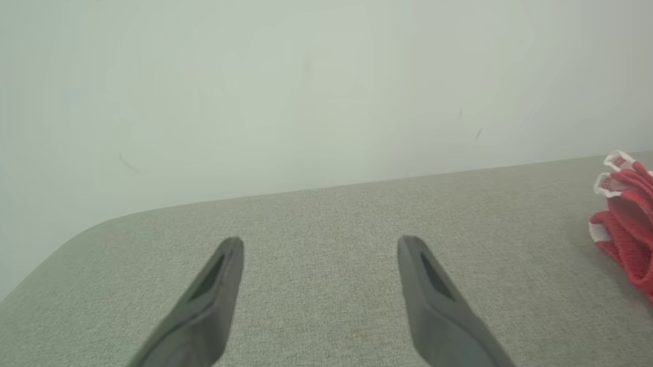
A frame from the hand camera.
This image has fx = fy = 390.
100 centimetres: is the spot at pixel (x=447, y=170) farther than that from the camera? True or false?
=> false
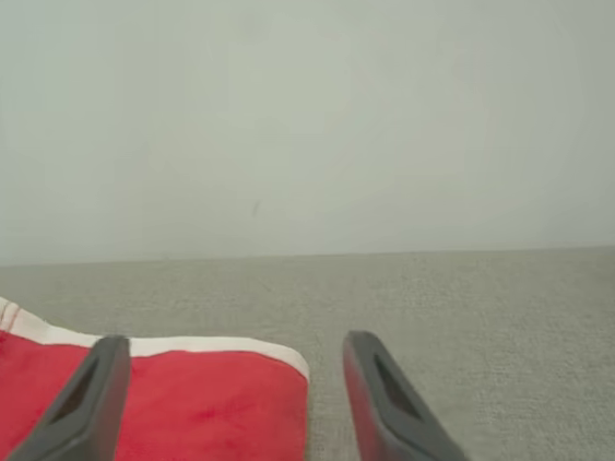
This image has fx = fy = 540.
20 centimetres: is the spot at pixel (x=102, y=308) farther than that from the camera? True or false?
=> true
